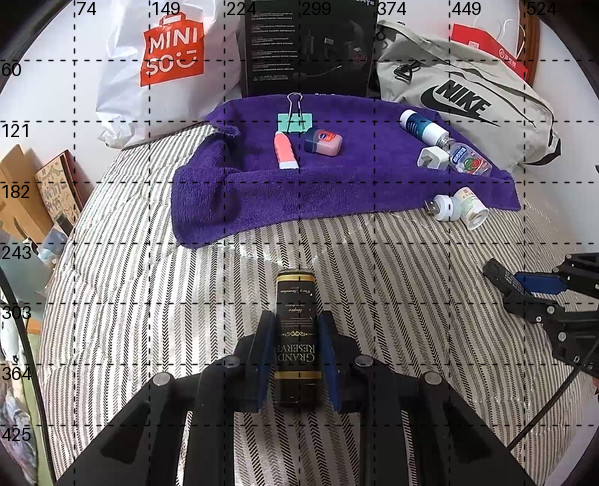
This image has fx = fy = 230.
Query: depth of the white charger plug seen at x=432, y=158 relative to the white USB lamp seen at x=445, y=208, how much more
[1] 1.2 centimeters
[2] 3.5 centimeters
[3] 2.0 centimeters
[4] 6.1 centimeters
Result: [2] 3.5 centimeters
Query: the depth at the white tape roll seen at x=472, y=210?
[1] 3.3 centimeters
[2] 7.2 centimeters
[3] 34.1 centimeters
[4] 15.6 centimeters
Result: [4] 15.6 centimeters
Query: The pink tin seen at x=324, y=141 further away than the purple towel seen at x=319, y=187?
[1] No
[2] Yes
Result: [2] Yes
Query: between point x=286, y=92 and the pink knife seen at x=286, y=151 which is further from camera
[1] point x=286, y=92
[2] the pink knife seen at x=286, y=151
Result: [1] point x=286, y=92
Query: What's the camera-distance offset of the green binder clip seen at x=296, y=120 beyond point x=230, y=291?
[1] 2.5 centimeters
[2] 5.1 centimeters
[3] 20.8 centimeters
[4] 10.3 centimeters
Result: [4] 10.3 centimeters
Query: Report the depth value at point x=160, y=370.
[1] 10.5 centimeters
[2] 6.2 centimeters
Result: [1] 10.5 centimeters
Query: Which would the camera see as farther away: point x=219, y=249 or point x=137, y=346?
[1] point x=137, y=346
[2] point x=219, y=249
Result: [2] point x=219, y=249
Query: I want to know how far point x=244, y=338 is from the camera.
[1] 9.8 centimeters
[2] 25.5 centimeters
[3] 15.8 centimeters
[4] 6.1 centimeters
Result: [1] 9.8 centimeters
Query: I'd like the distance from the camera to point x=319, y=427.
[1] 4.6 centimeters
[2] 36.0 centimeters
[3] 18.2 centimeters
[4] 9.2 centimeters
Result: [4] 9.2 centimeters
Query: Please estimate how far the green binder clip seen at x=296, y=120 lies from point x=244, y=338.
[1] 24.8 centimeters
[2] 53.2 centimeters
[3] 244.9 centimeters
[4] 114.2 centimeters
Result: [1] 24.8 centimeters
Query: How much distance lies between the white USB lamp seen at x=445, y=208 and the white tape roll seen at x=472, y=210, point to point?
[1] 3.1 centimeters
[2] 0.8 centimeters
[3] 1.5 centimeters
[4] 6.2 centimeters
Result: [1] 3.1 centimeters
